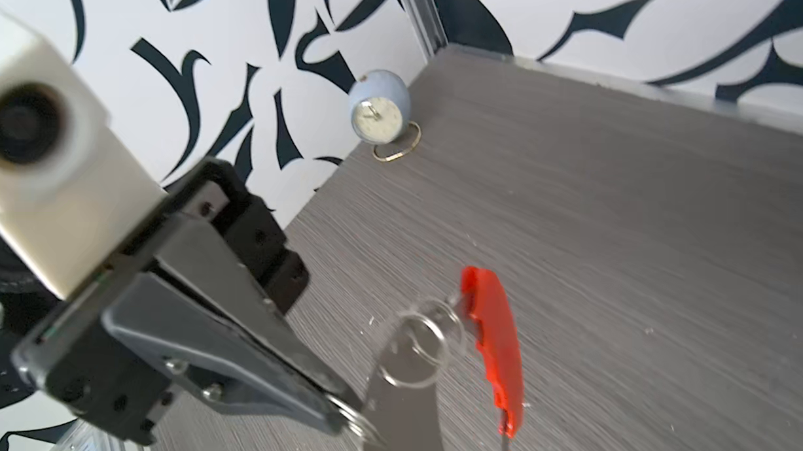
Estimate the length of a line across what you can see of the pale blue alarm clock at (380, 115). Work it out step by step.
True size ≈ 8.4 cm
Endpoints: (351, 125), (410, 106)
Size in pixels = sqrt((410 - 351)^2 + (125 - 106)^2) = 62 px
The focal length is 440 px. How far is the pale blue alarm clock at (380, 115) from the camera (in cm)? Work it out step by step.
Depth = focal length * true size / size in pixels = 440 * 8.4 / 62 = 59.6 cm
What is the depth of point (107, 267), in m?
0.158
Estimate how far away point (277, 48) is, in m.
0.631
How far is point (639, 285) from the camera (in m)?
0.394
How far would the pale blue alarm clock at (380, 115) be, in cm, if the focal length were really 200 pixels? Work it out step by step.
Depth = focal length * true size / size in pixels = 200 * 8.4 / 62 = 27.1 cm
